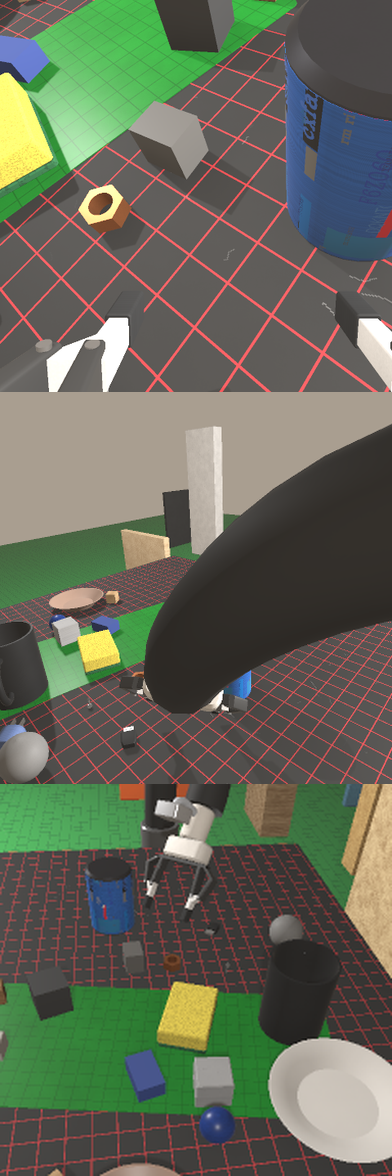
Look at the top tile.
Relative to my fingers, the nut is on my left.
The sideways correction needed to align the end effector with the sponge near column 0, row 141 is 16.1 cm to the left.
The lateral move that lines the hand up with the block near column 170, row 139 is 3.8 cm to the left.
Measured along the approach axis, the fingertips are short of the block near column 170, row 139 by 5.9 cm.
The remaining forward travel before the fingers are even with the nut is 7.4 cm.
